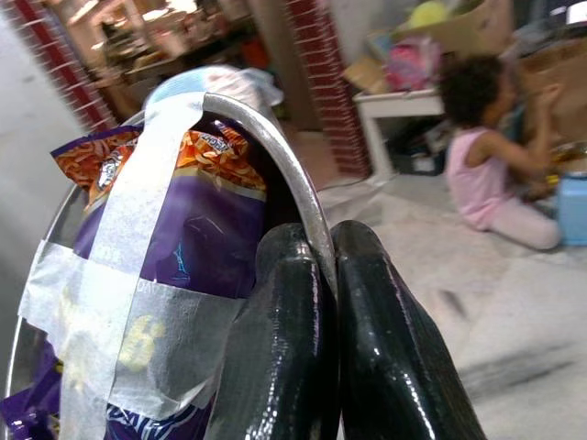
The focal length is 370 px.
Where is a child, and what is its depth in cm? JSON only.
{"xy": [502, 210], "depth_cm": 113.2}
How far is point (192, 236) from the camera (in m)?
0.111
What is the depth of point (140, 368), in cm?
10.3
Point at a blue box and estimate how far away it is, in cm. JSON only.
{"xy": [571, 187], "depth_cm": 98.3}
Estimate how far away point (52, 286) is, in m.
0.165
